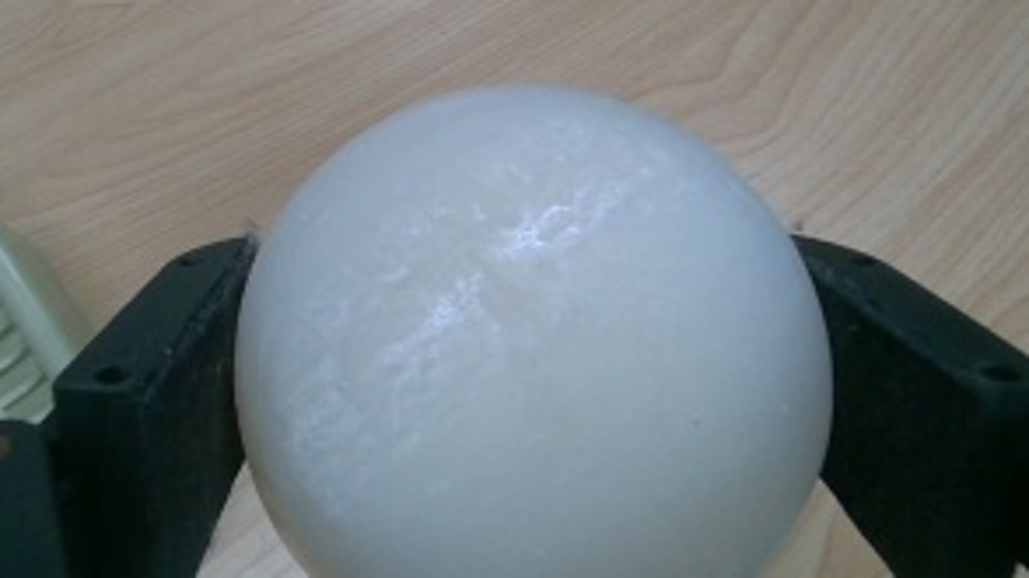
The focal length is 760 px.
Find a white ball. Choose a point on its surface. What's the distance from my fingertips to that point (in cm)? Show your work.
Where the fingertips would meet: at (502, 292), depth ≈ 11.4 cm
White ball: at (533, 348), depth ≈ 7.0 cm
Ahead = object depth - fingertip depth = 7.0 - 11.4 = -4.4 cm
Right of the fingertips ≈ -0.1 cm
Down from the fingertips ≈ 0.2 cm
Total distance = √(ahead² + right² + down²) = √((-4.4)² + (-0.1)² + 0.2²) = 4.4 cm
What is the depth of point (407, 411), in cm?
6.9
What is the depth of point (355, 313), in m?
0.074
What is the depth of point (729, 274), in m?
0.074
